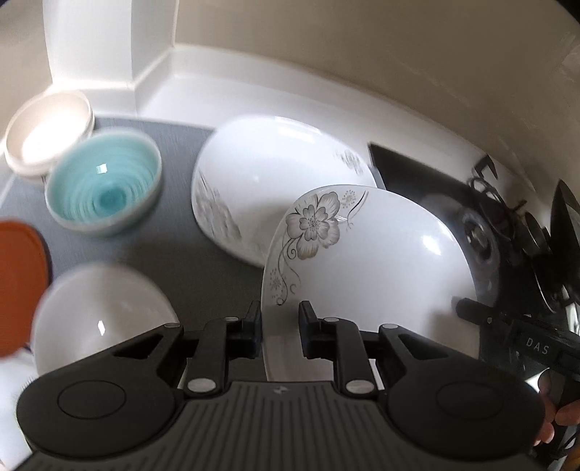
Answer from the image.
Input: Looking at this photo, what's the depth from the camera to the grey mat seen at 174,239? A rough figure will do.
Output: 0.23 m
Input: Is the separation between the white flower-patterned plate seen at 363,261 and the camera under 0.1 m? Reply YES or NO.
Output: NO
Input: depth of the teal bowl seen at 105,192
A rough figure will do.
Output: 0.23 m
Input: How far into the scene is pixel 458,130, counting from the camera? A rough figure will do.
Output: 0.45 m
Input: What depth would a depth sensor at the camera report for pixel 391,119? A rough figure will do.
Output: 0.44 m
